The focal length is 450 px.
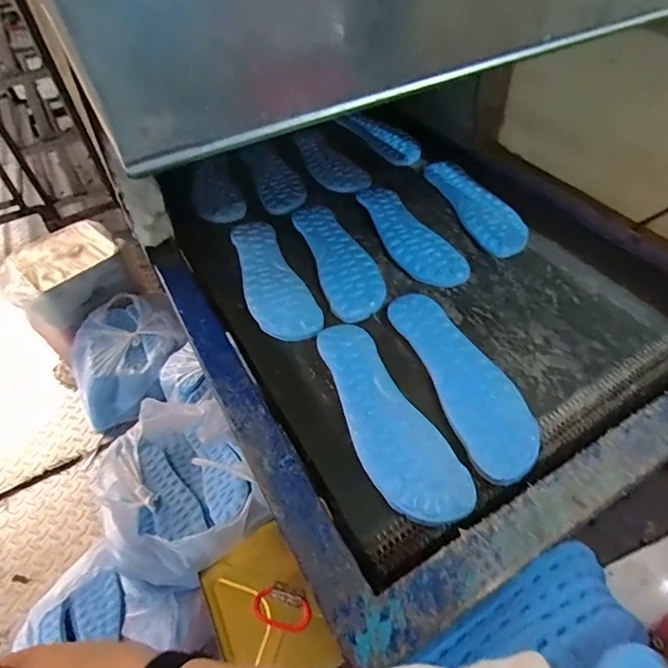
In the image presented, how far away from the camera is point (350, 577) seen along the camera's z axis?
36.7 cm

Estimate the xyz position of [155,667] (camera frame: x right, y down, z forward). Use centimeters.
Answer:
(-11.0, 20.7, 28.0)

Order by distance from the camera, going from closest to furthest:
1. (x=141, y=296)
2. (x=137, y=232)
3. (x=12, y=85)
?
(x=137, y=232) < (x=141, y=296) < (x=12, y=85)

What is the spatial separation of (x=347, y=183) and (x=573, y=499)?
0.558 meters

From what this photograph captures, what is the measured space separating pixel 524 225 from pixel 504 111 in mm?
243

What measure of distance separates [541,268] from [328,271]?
11.10 inches

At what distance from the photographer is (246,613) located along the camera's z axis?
0.681 metres

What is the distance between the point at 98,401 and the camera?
1.208 m

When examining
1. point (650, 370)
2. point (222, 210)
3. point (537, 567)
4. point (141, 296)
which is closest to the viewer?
point (537, 567)

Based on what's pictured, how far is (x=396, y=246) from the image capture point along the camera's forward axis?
63.5cm

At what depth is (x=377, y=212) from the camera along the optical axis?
2.234 feet

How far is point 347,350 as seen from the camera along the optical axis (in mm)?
511

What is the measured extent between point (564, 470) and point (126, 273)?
4.014 ft

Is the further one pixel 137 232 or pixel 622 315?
pixel 137 232

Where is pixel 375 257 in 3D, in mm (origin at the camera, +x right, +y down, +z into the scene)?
(58, -107, 627)

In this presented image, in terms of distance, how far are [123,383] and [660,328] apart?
115.5cm

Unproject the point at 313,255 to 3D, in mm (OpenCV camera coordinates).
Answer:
(-29, -109, 627)

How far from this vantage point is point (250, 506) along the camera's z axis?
28.48 inches

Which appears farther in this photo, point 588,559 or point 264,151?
point 264,151

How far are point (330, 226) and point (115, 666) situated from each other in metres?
0.546

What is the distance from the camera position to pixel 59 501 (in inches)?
45.35

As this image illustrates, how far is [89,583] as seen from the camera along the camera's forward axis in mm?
843

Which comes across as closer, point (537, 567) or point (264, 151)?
point (537, 567)
